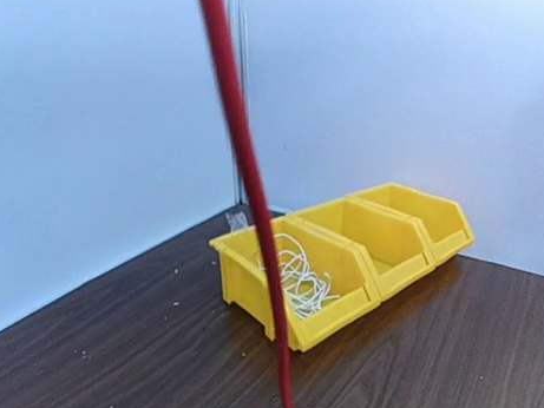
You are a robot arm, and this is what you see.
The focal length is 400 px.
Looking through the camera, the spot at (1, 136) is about 43.8 cm away.
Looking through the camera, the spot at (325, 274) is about 47.8 cm away.
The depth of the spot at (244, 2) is 73.2 cm.
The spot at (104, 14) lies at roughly 53.0 cm from the camera.
